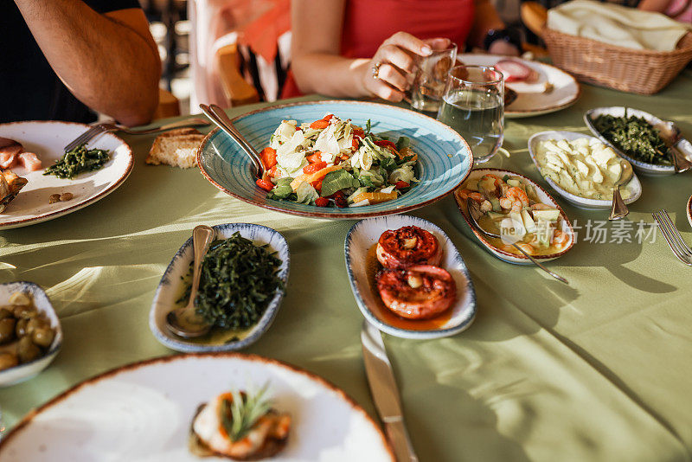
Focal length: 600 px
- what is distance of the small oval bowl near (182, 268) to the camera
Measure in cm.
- Approximately 56.4 cm.
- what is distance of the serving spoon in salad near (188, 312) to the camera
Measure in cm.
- Approximately 51.8 cm.
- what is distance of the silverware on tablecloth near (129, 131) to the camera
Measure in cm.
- Approximately 81.4 cm.
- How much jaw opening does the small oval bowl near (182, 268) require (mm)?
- That'd be about 109 mm.
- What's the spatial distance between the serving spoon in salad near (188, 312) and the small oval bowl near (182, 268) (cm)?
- Best guess: 6.0 cm.
